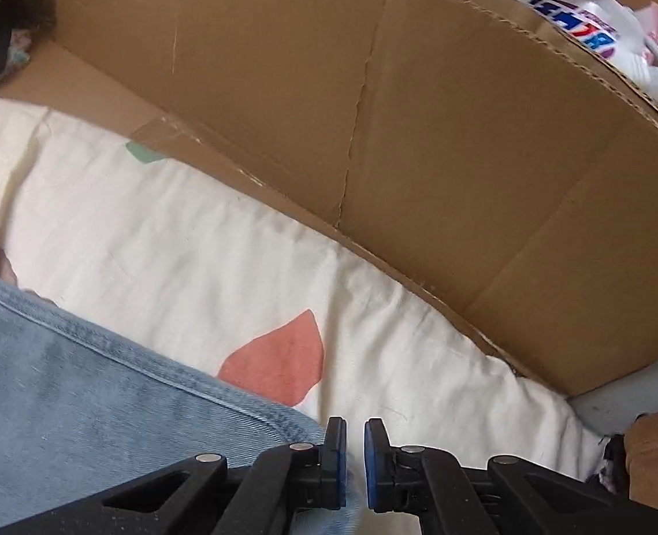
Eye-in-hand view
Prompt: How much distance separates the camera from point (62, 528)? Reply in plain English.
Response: I'd estimate 4.9 centimeters.

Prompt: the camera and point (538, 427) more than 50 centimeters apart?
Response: no

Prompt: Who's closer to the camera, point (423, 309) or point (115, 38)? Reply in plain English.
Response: The nearer one is point (423, 309).

